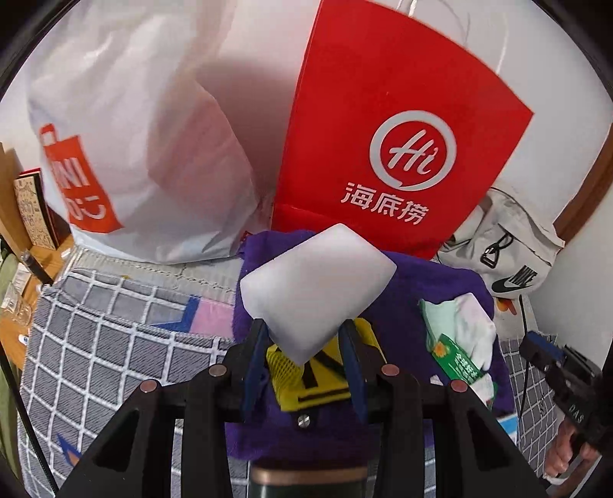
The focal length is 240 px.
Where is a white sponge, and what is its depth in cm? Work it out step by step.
Position in the image: (320, 284)
Opposite edges: (288, 251), (348, 318)
Apparent size = √((348 − 288)² + (318 − 251)²) = 90 px
Physical size ≈ 4.7 cm
Distance from the camera = focal length × physical size / apparent size = 240 × 4.7 / 90 = 12.5 cm
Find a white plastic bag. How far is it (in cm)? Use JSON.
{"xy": [145, 159], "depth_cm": 10.1}
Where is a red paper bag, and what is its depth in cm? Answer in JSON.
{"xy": [403, 130], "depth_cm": 16.1}
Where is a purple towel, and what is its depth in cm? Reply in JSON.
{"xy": [337, 438], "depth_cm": 16.1}
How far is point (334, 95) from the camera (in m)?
0.147
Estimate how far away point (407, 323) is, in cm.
25.2
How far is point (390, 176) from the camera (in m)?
0.199
